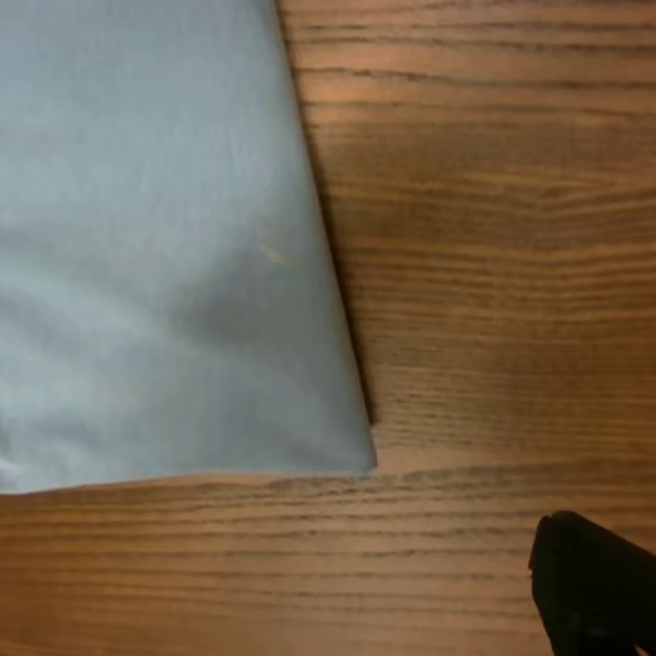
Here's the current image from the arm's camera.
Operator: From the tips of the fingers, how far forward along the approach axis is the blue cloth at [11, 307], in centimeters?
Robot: 11.4 centimeters
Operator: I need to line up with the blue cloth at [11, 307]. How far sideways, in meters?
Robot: 0.084 meters to the left
